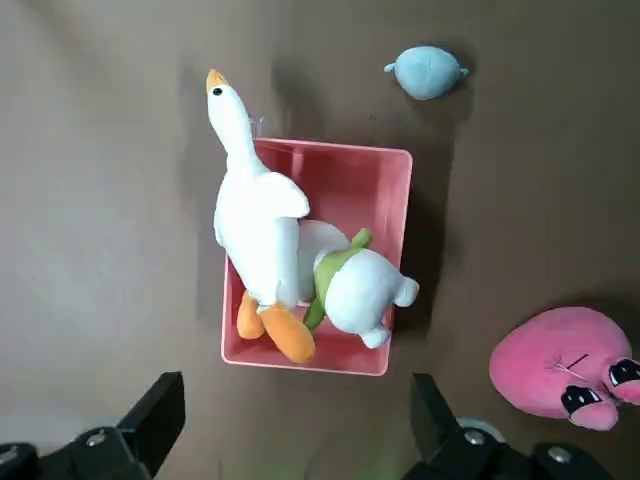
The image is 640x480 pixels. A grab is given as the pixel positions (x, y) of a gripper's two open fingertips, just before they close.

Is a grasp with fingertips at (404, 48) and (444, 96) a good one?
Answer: Yes

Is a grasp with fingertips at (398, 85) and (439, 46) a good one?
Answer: Yes

